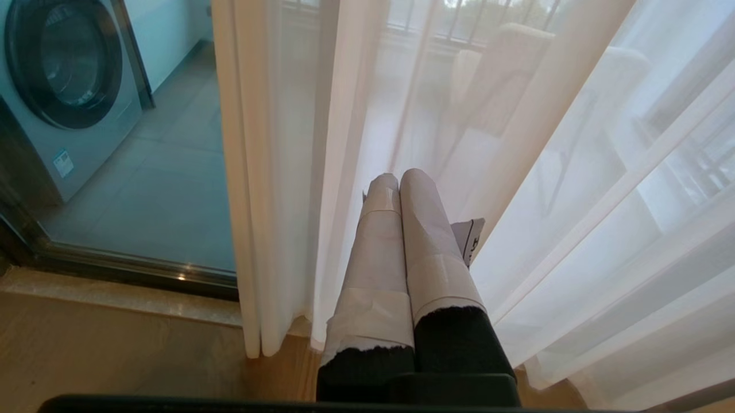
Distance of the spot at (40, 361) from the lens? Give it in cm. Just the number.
104.6

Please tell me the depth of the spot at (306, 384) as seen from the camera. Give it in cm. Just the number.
105.6

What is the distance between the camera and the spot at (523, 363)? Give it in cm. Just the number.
113.3

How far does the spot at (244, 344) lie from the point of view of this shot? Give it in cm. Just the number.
110.3

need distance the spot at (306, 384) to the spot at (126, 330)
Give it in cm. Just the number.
57.6

